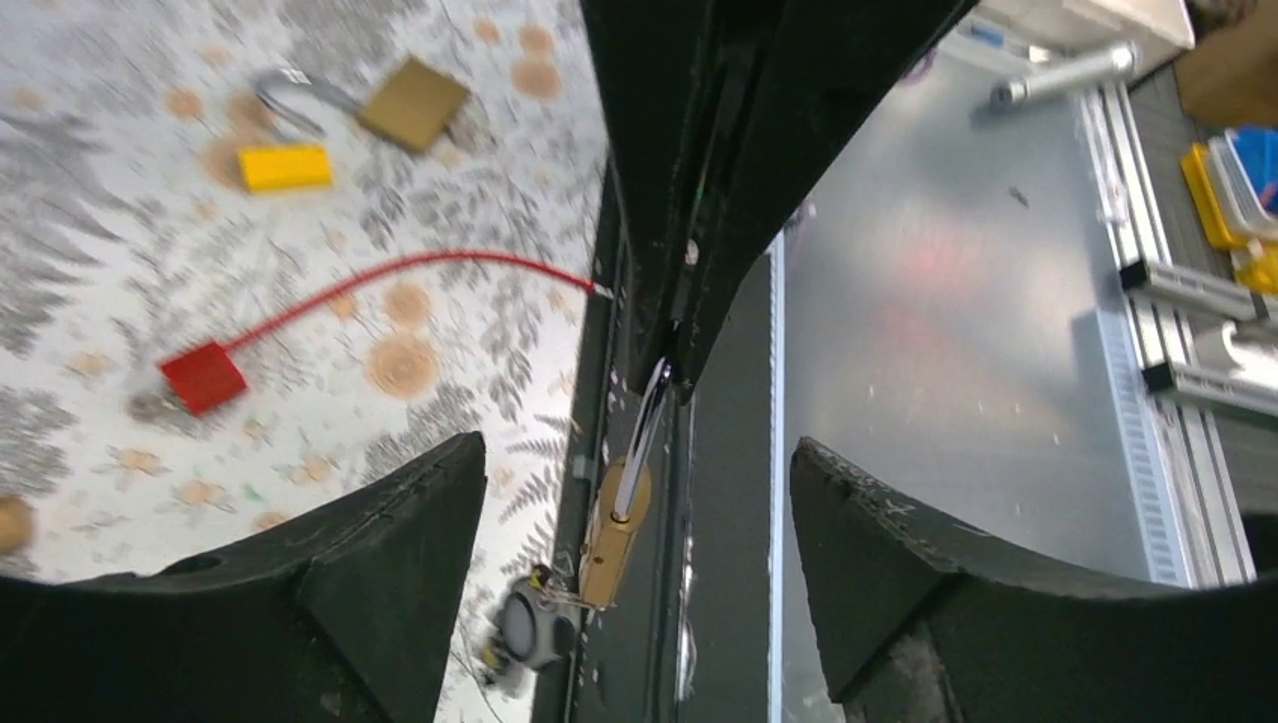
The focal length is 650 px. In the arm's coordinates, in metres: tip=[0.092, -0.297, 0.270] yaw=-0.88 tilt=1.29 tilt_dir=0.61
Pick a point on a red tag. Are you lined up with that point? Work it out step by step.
Red tag: at (204, 377)
Where the gripper would land, going straight down: (629, 452)
Offset right in the picture ≈ -0.173 m
Offset up in the picture ≈ 0.089 m
Picture right, in the arm's axes = (cos(yaw), sin(yaw)) = (cos(-0.88), sin(-0.88)) = (0.637, -0.771)
Picture up, in the arm's axes = (-sin(yaw), cos(yaw)) = (0.771, 0.637)
Move = offset right × picture right + offset up × picture up = -0.173 × (0.637, -0.771) + 0.089 × (0.771, 0.637) = (-0.042, 0.190) m
New position = tip + move = (0.092, -0.297) + (-0.042, 0.190) = (0.050, -0.107) m
Distance to move = √((-0.042)² + 0.190²) = 0.195 m
Lined up (within 0.02 m)? 0.195 ≥ 0.02, so no
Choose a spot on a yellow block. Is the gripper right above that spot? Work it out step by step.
Yellow block: at (284, 166)
Where the gripper would land, going straight down: (629, 452)
Offset right in the picture ≈ -0.165 m
Offset up in the picture ≈ 0.238 m
Picture right, in the arm's axes = (cos(yaw), sin(yaw)) = (cos(-0.88), sin(-0.88)) = (0.637, -0.771)
Picture up, in the arm's axes = (-sin(yaw), cos(yaw)) = (0.771, 0.637)
Move = offset right × picture right + offset up × picture up = -0.165 × (0.637, -0.771) + 0.238 × (0.771, 0.637) = (0.078, 0.279) m
New position = tip + move = (0.092, -0.297) + (0.078, 0.279) = (0.170, -0.018) m
Distance to move = √(0.078² + 0.279²) = 0.290 m
Lined up (within 0.02 m)? 0.290 ≥ 0.02, so no
